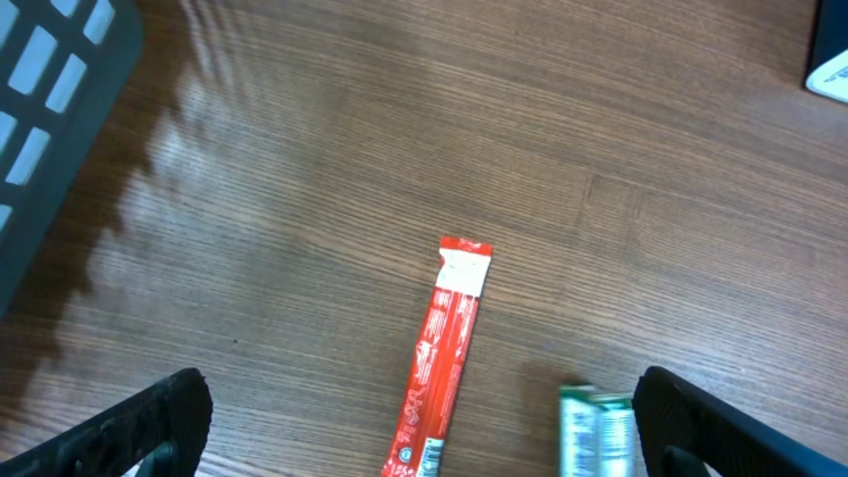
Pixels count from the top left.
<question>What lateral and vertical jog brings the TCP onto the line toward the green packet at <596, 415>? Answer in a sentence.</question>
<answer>That's 0.094 m to the right and 0.115 m down.</answer>
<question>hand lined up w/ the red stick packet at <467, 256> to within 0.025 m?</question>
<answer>No.</answer>
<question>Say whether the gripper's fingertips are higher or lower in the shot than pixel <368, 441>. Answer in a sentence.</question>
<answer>The gripper's fingertips are higher in the shot.</answer>
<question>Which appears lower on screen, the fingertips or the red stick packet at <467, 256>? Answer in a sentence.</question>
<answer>In the picture, the fingertips appear lower than the red stick packet at <467, 256>.</answer>
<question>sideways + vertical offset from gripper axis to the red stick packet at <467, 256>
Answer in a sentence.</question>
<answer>To center the red stick packet at <467, 256> on the tool axis, the gripper moves 0.025 m to the right and 0.048 m down.</answer>
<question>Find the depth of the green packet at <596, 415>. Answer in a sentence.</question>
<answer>That's 0.231 m.</answer>
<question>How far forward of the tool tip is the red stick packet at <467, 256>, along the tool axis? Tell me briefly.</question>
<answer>0.152 m forward.</answer>
